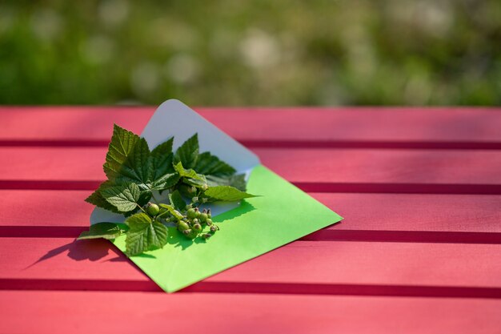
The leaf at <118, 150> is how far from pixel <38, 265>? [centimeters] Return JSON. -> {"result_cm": 10.2}
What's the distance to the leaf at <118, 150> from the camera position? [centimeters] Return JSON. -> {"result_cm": 71.4}
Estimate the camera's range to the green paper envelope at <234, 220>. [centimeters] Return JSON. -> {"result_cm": 71.3}
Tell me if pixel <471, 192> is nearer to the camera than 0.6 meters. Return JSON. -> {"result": false}
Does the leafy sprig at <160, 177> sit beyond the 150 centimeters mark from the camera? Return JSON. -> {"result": false}
